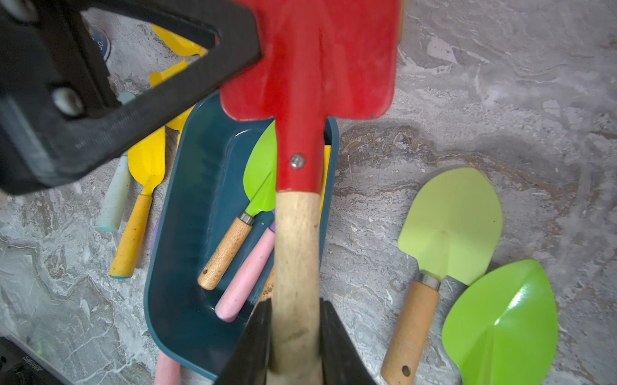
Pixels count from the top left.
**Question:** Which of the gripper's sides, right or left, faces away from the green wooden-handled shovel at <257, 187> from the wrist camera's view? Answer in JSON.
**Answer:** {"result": "right"}

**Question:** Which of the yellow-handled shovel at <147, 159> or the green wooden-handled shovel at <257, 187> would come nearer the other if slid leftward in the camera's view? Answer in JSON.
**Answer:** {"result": "the green wooden-handled shovel"}

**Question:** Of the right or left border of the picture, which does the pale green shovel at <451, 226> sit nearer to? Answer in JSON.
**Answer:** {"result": "right"}

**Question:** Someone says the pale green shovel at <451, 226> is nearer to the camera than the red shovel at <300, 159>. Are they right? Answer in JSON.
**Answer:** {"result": "no"}

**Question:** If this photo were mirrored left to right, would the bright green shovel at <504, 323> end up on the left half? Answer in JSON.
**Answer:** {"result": "yes"}

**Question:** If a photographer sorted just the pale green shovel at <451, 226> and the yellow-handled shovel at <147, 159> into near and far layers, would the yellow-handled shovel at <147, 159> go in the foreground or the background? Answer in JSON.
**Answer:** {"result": "the background"}

